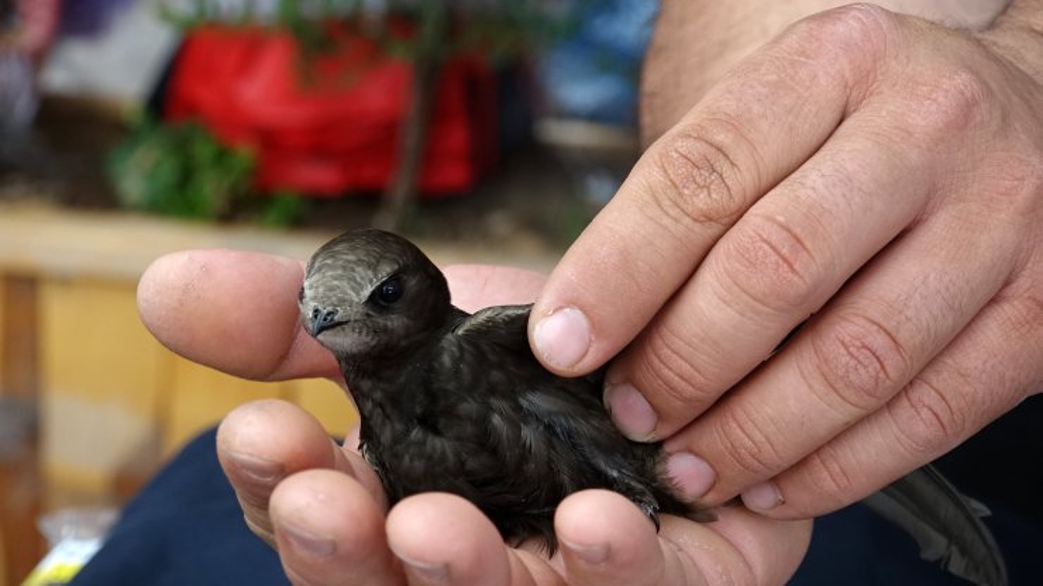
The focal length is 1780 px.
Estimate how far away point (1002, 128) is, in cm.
79.6
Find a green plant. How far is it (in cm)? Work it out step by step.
Position in the image: (179, 171)
Opposite edges: (109, 162), (251, 179)
Apparent size = √((251 - 109)² + (179 - 162)²) = 143 px
Real size ≈ 14.0 cm
Distance from the camera = focal length × real size / apparent size = 1780 × 14.0 / 143 = 174.3 cm
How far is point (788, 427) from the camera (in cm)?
78.9
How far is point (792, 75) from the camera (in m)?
0.783
